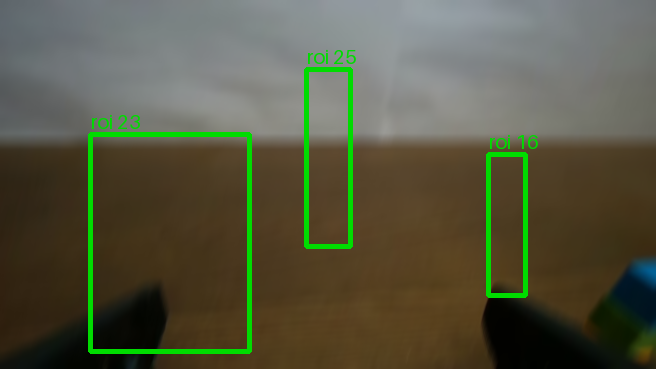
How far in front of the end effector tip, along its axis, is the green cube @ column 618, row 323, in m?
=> 0.096
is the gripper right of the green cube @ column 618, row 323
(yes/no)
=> No.
